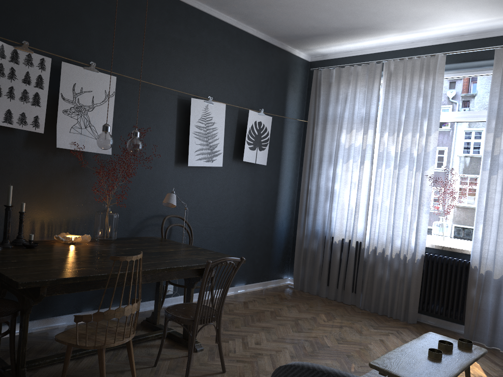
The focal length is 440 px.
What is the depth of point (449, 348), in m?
2.200
